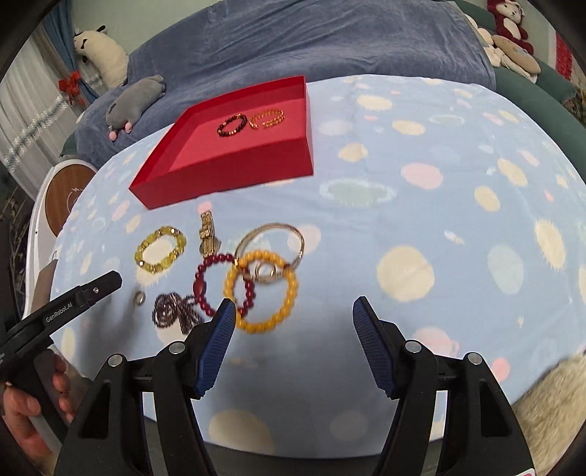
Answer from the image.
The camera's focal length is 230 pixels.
Tell me how far it is between the surface at 139,338 and the surface at 364,253. Reply in plain English. 227 millimetres or so.
depth of the surface at 366,339
Reply in plain English. Its depth is about 95 millimetres.
please estimate depth for the surface at 364,253
Reply in plain English. Estimated at 174 millimetres.
Give me the depth of the surface at 210,366. Reply in plain English. 72 millimetres or so.
Going by depth from the camera, is the surface at 187,101 the nearer one relative to the surface at 139,338? no
Looking at this photo, what's the depth of the surface at 364,181? Reply in plain English. 213 millimetres or so.
